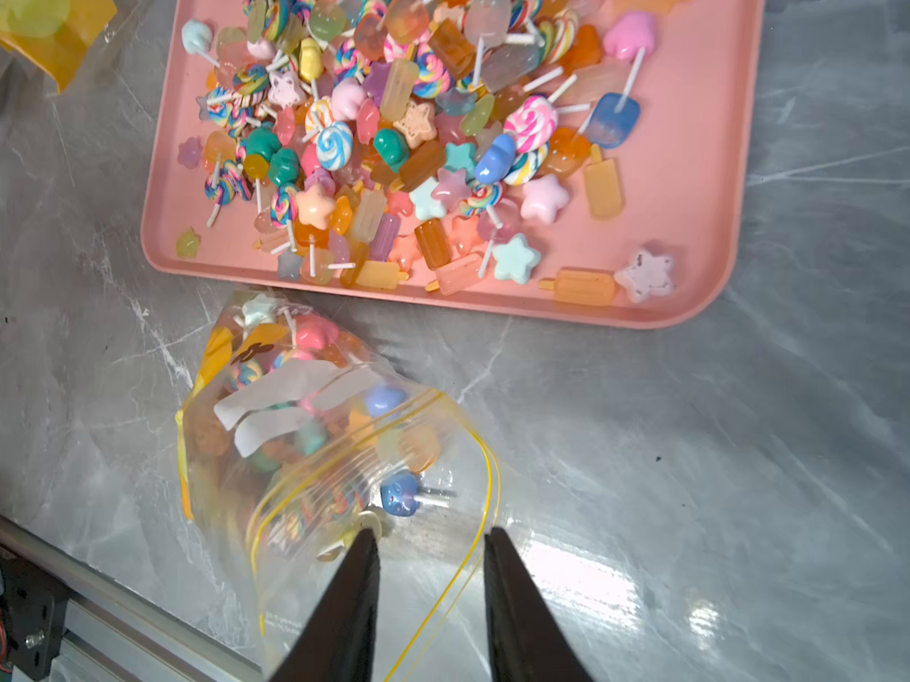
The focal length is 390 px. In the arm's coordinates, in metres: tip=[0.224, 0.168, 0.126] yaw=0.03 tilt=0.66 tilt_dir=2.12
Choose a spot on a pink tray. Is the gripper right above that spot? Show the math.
Pink tray: at (685, 149)
Going straight down, the gripper lands at: (512, 457)
Gap right in the image ≈ 0.083 m
Gap up in the image ≈ 0.139 m
Image right, in the arm's axes = (cos(yaw), sin(yaw)) = (cos(0.03), sin(0.03)) = (1.000, 0.030)
Image up, in the arm's axes = (-sin(yaw), cos(yaw)) = (-0.030, 1.000)
Move = gap right × image right + gap up × image up = 0.083 × (1.000, 0.030) + 0.139 × (-0.030, 1.000) = (0.079, 0.141) m
Goal = tip + move = (0.224, 0.168) + (0.079, 0.141) = (0.303, 0.309) m
Distance to move = √(0.079² + 0.141²) = 0.162 m
Lined up (within 0.02 m)? 0.162 ≥ 0.02, so no
